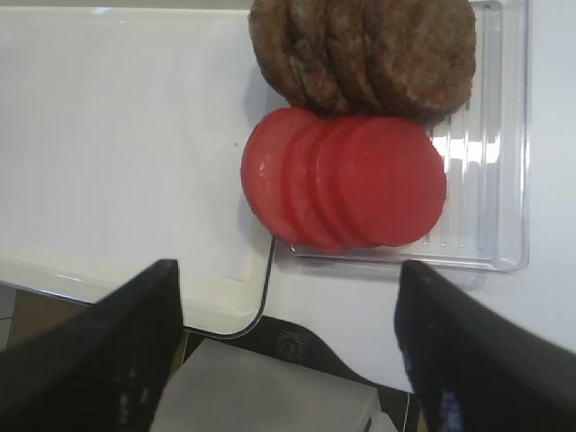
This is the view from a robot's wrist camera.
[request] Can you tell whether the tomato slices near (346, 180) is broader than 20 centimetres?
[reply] no
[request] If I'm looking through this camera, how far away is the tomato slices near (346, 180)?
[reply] 249 millimetres
